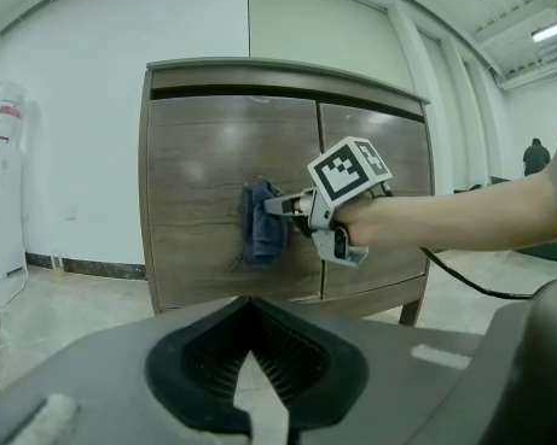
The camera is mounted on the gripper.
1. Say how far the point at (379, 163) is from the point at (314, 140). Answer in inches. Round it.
about 7 in
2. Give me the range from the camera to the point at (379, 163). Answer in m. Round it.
about 0.22 m
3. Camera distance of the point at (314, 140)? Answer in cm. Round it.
about 37 cm
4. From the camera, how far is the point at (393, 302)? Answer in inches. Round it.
about 19 in
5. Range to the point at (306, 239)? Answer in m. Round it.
about 0.39 m
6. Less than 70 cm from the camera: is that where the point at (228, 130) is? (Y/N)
Y
